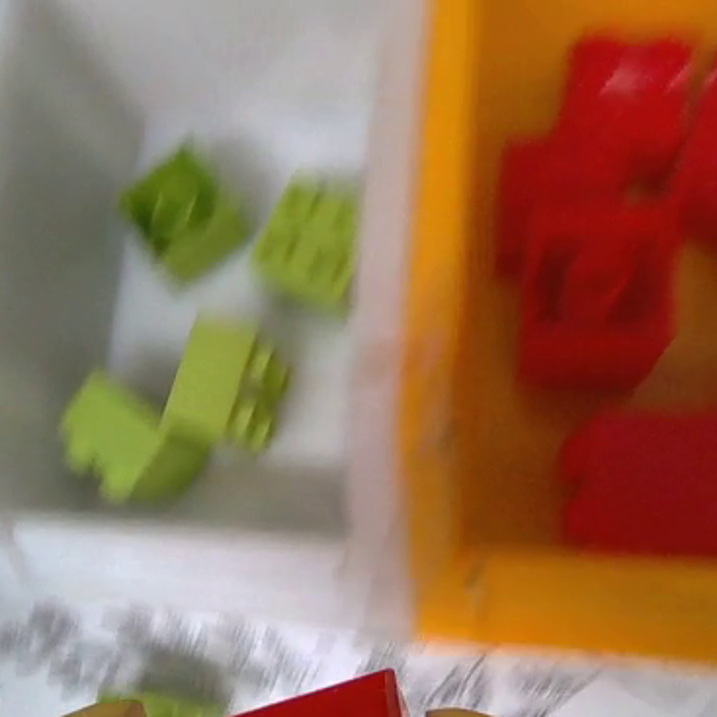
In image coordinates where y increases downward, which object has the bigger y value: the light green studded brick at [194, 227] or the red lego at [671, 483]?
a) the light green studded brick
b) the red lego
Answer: b)
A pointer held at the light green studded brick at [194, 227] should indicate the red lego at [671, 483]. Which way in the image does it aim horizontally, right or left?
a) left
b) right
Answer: b)
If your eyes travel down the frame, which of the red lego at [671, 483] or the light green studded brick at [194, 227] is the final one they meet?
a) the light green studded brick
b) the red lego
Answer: b)
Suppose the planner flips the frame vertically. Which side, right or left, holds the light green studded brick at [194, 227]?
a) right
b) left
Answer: b)
